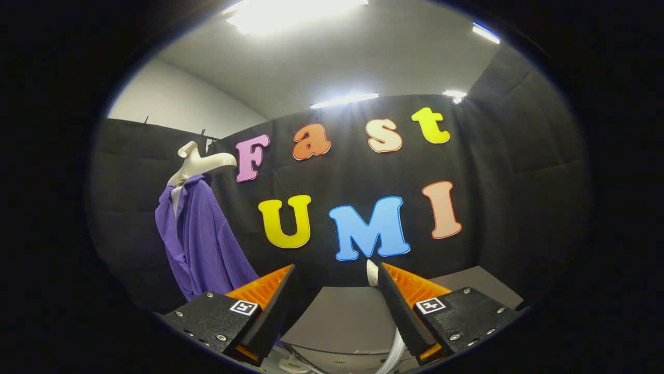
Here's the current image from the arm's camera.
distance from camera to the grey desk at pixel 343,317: 300 mm.
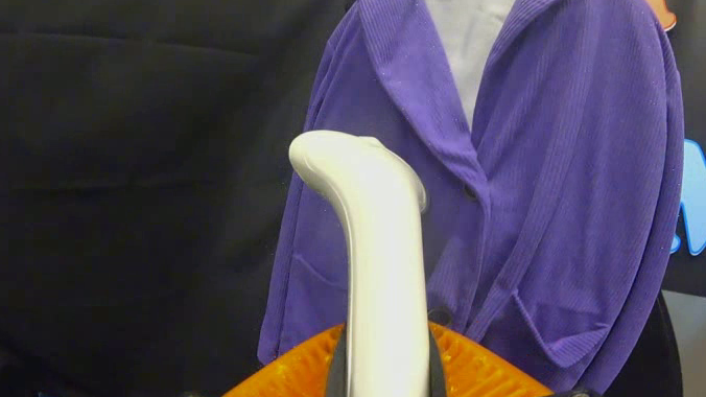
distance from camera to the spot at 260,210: 940 mm.
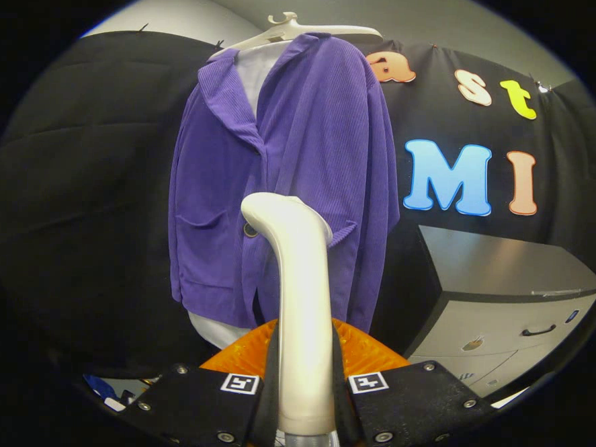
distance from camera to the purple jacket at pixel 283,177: 257 mm.
